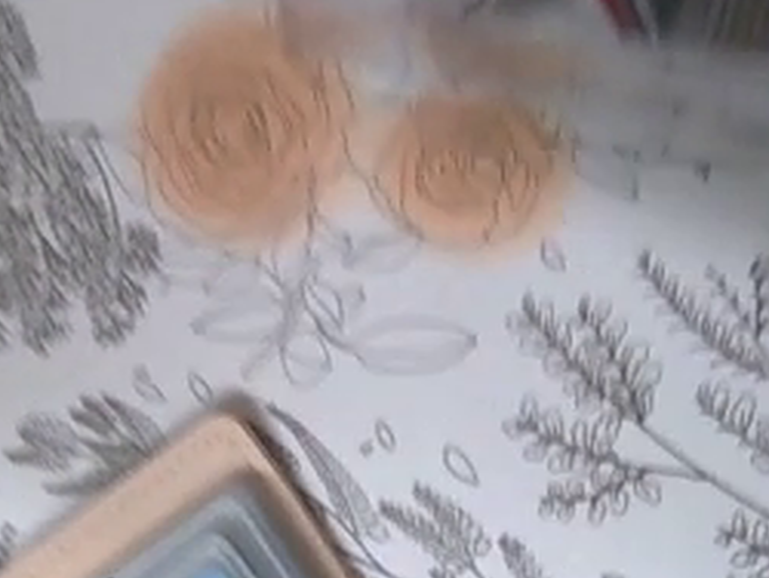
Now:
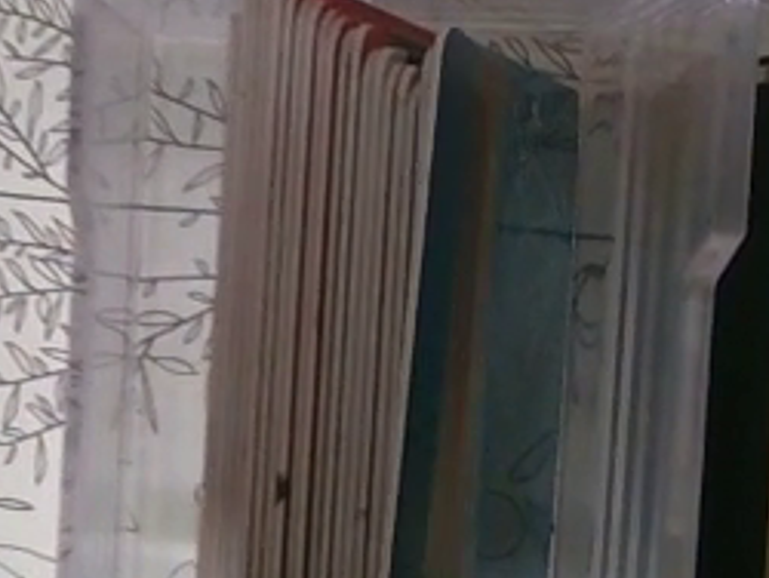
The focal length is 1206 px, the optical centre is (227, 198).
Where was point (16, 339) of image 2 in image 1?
out of view
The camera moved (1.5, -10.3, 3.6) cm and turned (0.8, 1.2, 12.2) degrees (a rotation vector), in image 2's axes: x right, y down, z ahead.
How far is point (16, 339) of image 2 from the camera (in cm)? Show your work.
Match in image 1: out of view, so can't triangulate
Depth ≈ 18.5 cm
